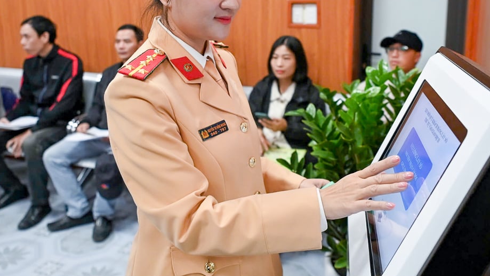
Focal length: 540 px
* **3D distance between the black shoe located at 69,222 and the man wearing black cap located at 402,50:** 2.01 m
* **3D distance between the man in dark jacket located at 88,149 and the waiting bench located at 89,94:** 0.51 m
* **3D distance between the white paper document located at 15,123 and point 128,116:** 2.26 m
